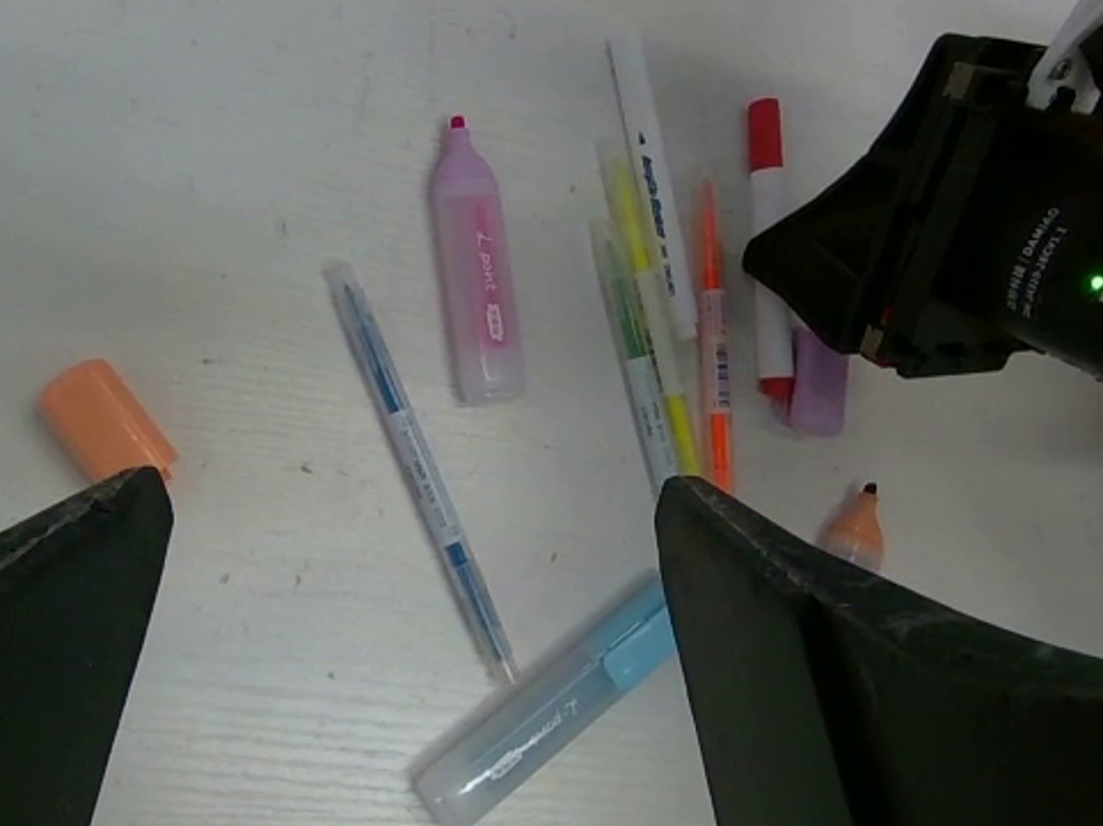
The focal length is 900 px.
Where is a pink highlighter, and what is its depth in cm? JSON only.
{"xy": [465, 188], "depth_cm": 31.5}
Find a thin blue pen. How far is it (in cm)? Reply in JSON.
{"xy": [435, 504], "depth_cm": 30.7}
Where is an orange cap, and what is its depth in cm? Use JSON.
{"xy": [94, 413], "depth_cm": 26.3}
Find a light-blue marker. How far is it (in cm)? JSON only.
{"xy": [557, 703], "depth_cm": 30.6}
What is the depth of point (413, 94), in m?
0.324
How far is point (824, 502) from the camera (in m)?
0.362
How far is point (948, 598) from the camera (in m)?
0.378
